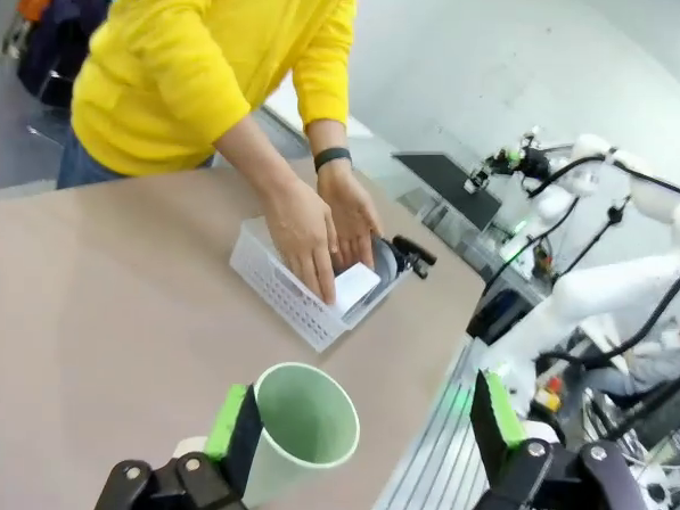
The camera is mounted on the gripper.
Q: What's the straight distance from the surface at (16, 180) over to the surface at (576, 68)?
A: Measured in 3D, the distance from the surface at (16, 180) to the surface at (576, 68) is 3744 mm.
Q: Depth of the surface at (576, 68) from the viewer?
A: The surface at (576, 68) appears at a camera distance of 2677 mm.
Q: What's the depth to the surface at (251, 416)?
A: The estimated depth of the surface at (251, 416) from the camera is 130 mm.
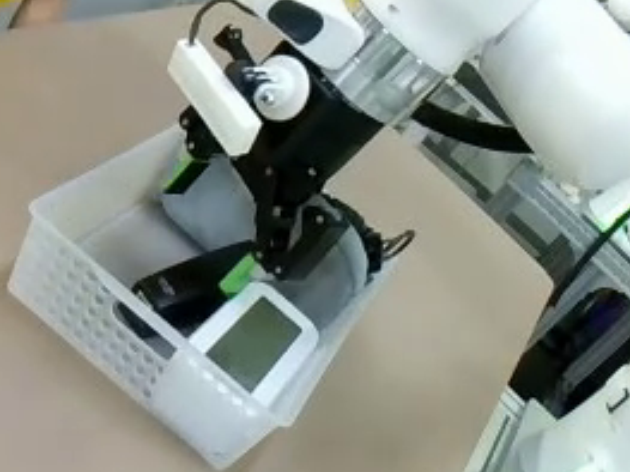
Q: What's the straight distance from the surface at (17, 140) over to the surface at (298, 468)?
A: Measured in 3D, the distance from the surface at (17, 140) to the surface at (298, 468) is 352 mm.
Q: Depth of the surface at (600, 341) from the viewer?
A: The surface at (600, 341) appears at a camera distance of 2460 mm.
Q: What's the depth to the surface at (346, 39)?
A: The estimated depth of the surface at (346, 39) from the camera is 514 mm.
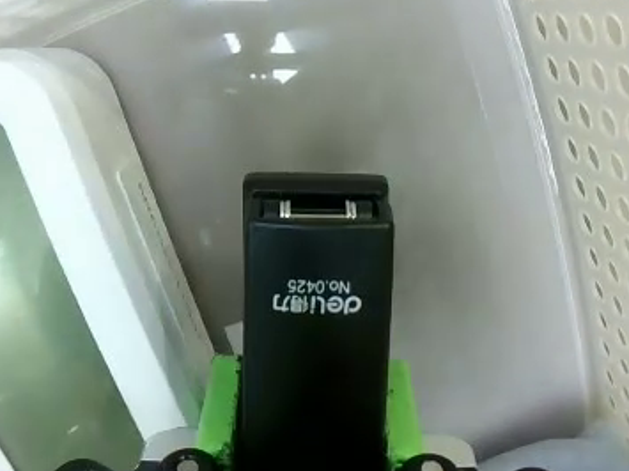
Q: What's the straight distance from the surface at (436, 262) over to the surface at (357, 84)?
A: Measured in 3D, the distance from the surface at (436, 262) to the surface at (357, 84) is 65 mm.
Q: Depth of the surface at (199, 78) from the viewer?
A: The surface at (199, 78) appears at a camera distance of 186 mm.
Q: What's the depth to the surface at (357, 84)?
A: The estimated depth of the surface at (357, 84) from the camera is 190 mm.
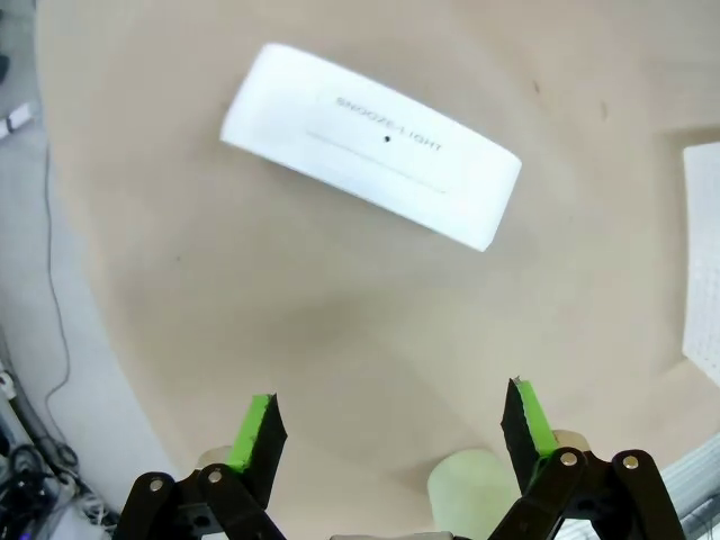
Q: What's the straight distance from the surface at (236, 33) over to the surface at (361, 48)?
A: Measured in 3D, the distance from the surface at (236, 33) to the surface at (361, 48) is 77 mm.
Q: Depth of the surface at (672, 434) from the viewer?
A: The surface at (672, 434) appears at a camera distance of 340 mm.
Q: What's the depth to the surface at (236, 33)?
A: The estimated depth of the surface at (236, 33) from the camera is 209 mm.
